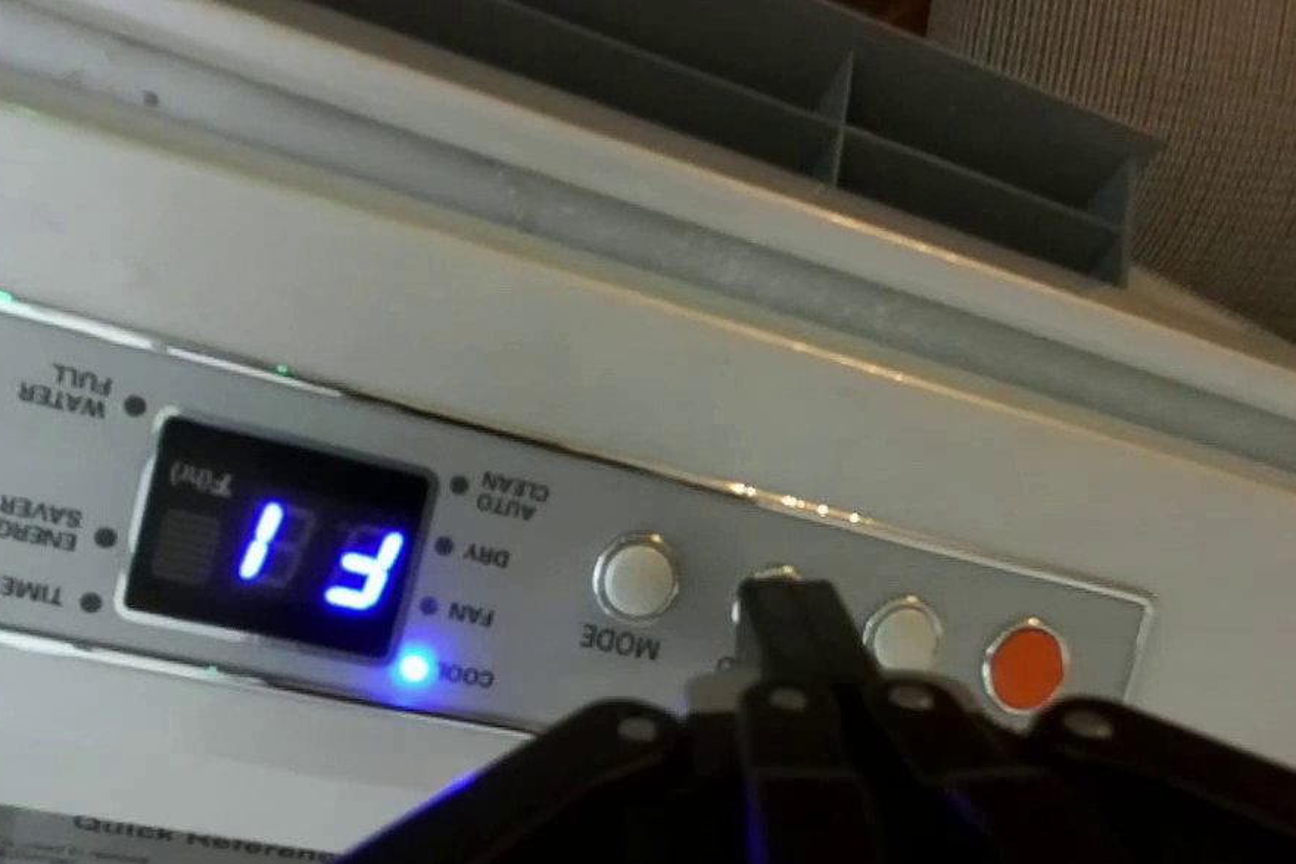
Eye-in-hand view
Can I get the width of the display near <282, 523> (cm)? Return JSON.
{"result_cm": 4.2}
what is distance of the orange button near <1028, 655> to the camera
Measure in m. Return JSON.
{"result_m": 0.202}
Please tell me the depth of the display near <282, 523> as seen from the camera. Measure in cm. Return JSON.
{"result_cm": 16.7}
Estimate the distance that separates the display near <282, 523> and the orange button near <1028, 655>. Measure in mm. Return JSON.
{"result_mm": 136}
